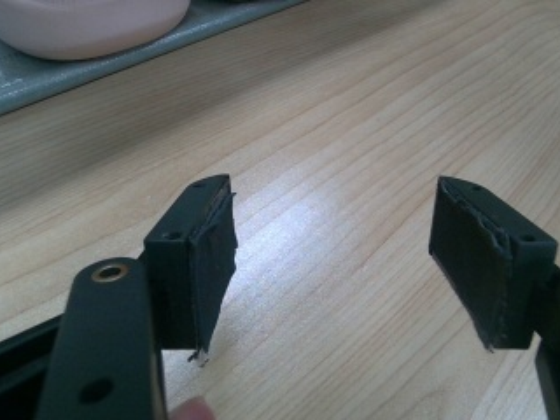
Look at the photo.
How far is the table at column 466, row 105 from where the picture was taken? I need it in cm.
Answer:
21.5 cm
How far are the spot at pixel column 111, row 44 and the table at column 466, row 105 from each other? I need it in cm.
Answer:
18.8 cm
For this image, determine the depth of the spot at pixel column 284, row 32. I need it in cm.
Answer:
22.3 cm
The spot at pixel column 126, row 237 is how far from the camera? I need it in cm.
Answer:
15.1 cm
